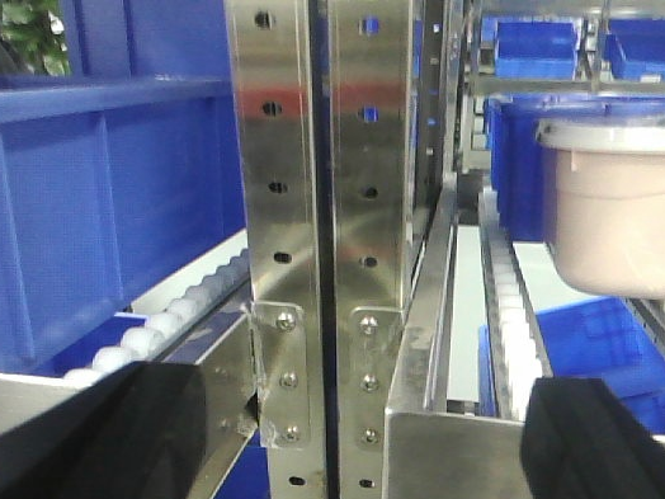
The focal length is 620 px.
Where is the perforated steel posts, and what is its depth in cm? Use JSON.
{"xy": [349, 241], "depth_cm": 40.1}
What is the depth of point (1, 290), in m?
0.37
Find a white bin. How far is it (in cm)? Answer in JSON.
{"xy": [660, 203], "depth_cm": 52.9}
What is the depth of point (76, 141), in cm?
41.6
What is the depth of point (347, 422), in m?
0.46
